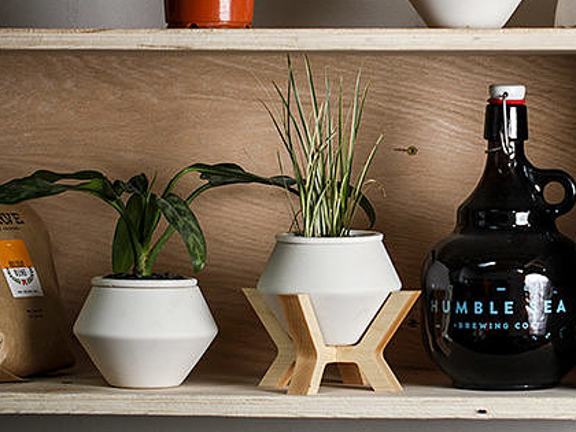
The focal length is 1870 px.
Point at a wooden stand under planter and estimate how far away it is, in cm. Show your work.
Location: (318, 354)
Edges: (273, 342), (387, 344)
Size in pixels = √((387 - 273)² + (344 - 342)²) = 114 px
Actual size ≈ 10.4 cm
Depth = focal length × actual size / size in pixels = 1870 × 10.4 / 114 = 170.6 cm
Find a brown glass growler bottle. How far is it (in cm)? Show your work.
Location: (508, 272)
Edges: (499, 387), (516, 85)
Size in pixels = √((516 - 499)² + (387 - 85)²) = 302 px
Actual size ≈ 27.8 cm
Depth = focal length × actual size / size in pixels = 1870 × 27.8 / 302 = 172.1 cm
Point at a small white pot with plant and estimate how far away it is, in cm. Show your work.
Location: (136, 295)
Edges: (120, 180), (163, 386)
Size in pixels = √((163 - 120)² + (386 - 180)²) = 210 px
Actual size ≈ 19.2 cm
Depth = focal length × actual size / size in pixels = 1870 × 19.2 / 210 = 171.0 cm
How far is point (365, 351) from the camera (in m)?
1.71
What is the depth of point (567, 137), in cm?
186.4
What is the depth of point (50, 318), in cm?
178.8
